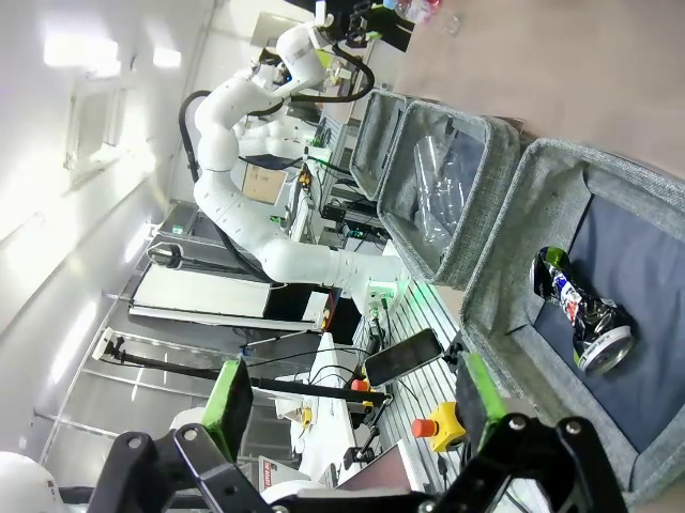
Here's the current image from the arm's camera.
What's the z-distance of the point at (x=136, y=407) from the camera?
a) 1.96 meters
b) 1.34 meters
c) 2.87 meters
d) 4.18 meters
c) 2.87 meters
What's the z-distance of the point at (x=292, y=261) from the camera?
a) 1.01 meters
b) 1.93 meters
a) 1.01 meters
What's the z-distance of the point at (x=104, y=133) from the camera?
a) 5.14 meters
b) 9.73 meters
c) 2.71 meters
d) 18.44 meters
c) 2.71 meters
What's the z-distance of the point at (x=103, y=346) from the camera?
a) 0.63 meters
b) 1.39 meters
a) 0.63 meters
What's the z-distance of the point at (x=136, y=122) from the camera?
a) 7.39 meters
b) 1.54 meters
c) 3.38 meters
c) 3.38 meters
What's the z-distance of the point at (x=172, y=359) from the camera?
a) 2.48 meters
b) 3.55 meters
b) 3.55 meters
Say the depth of the point at (x=459, y=190).
a) 0.61 meters
b) 0.90 meters
a) 0.61 meters
